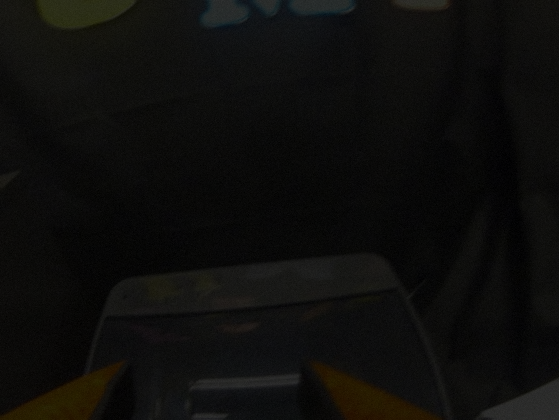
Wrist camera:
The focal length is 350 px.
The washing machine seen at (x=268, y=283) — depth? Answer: about 42.4 centimeters
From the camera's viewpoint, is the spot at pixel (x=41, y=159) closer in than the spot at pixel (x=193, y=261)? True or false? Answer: true
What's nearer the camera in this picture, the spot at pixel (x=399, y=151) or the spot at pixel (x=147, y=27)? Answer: the spot at pixel (x=147, y=27)
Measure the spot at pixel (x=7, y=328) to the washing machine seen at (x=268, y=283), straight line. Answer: about 30.3 centimeters
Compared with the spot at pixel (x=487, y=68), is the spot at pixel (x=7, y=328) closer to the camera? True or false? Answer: true
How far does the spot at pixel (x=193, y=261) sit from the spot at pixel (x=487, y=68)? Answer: about 106.8 centimeters
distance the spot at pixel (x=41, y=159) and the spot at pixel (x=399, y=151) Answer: about 94.6 centimeters
